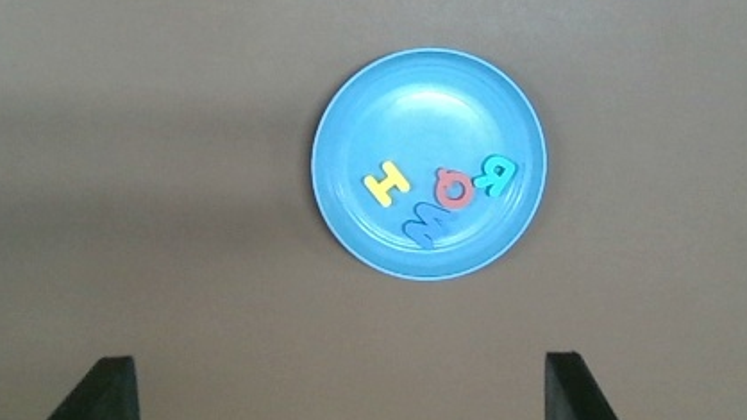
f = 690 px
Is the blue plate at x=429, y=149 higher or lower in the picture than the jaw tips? higher
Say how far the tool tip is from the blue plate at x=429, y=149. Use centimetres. 43.6 cm
